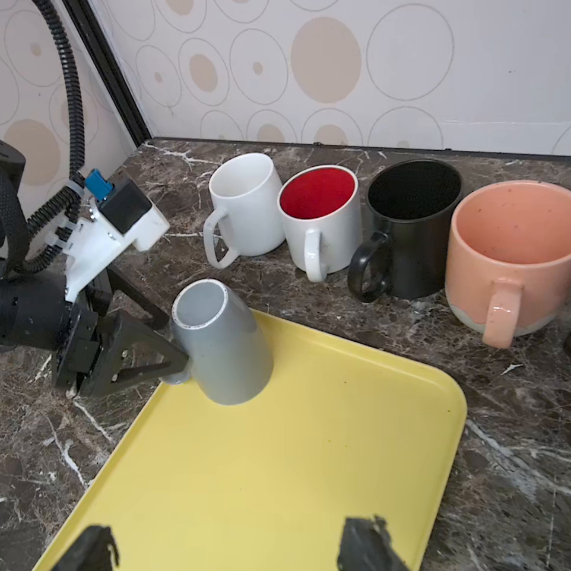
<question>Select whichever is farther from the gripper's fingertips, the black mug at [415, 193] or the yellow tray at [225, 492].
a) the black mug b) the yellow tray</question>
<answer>a</answer>
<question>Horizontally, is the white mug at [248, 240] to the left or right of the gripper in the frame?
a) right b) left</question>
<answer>a</answer>
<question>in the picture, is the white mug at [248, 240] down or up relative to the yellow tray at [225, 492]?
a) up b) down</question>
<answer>a</answer>
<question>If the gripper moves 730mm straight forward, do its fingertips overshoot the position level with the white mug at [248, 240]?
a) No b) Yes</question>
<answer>b</answer>
